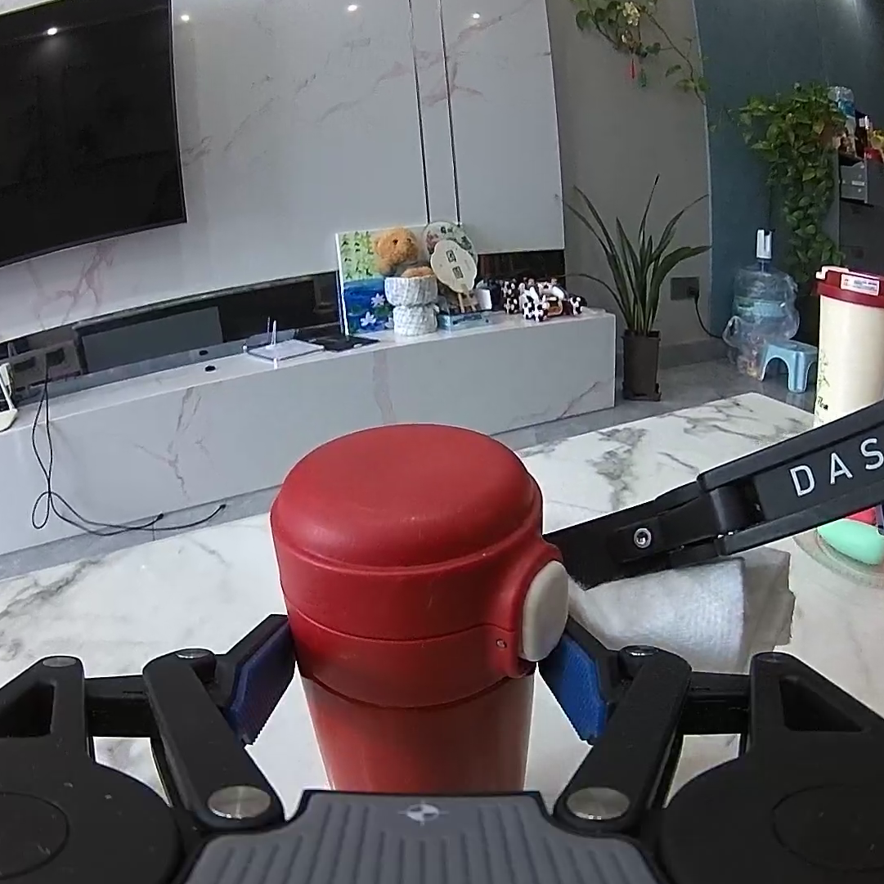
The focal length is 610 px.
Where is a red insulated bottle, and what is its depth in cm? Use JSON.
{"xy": [415, 588], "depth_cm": 10.3}
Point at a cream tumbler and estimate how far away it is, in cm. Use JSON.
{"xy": [856, 351], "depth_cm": 44.8}
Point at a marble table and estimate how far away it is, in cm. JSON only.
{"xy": [10, 612], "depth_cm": 39.2}
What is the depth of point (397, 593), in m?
0.104
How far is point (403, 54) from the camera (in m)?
1.488
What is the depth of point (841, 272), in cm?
43.6
